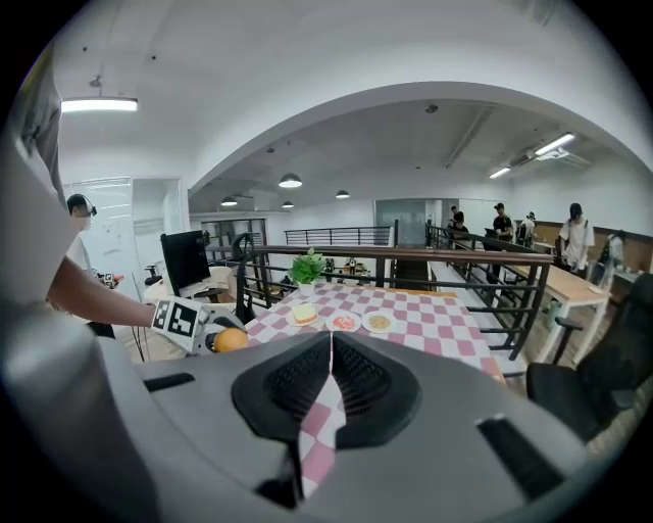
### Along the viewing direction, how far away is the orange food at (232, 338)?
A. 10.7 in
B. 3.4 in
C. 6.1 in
A. 10.7 in

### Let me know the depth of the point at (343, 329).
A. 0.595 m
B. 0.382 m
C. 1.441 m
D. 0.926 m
A. 0.595 m

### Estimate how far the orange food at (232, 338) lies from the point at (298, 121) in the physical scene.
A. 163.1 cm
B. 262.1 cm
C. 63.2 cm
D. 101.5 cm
A. 163.1 cm

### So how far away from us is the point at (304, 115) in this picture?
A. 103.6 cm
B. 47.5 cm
A. 103.6 cm

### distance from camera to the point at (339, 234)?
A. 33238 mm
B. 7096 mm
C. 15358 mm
B. 7096 mm

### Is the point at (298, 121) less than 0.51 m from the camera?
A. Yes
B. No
B. No

